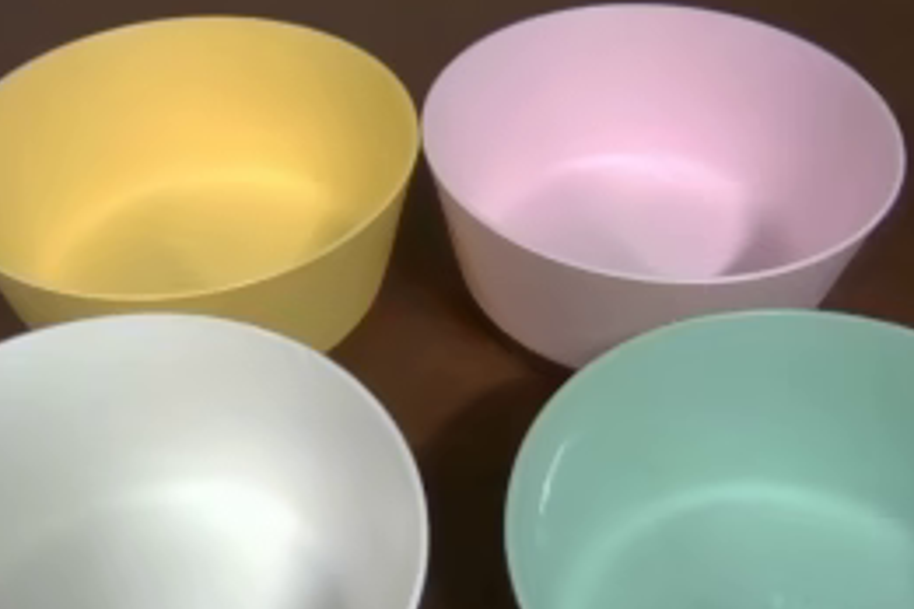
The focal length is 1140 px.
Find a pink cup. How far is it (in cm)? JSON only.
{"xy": [660, 145], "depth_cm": 33.9}
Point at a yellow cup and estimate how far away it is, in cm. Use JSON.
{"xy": [169, 176], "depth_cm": 34.0}
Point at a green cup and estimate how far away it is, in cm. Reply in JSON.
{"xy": [849, 568], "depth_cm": 25.3}
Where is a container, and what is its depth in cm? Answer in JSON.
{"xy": [92, 596], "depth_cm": 25.2}
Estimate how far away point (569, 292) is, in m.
0.261
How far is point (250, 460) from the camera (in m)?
0.257
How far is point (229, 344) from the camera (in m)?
0.241
